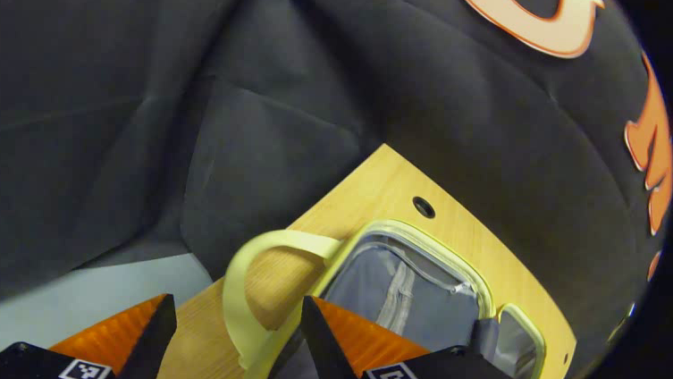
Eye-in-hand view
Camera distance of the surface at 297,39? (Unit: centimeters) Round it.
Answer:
57 centimeters.
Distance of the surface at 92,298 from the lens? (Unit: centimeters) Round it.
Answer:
70 centimeters.
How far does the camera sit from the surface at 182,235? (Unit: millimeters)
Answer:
945 millimeters.
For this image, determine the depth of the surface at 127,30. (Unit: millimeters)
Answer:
316 millimeters.
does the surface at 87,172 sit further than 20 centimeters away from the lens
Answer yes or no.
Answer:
Yes.
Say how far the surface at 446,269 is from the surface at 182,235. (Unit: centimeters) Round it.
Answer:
94 centimeters.
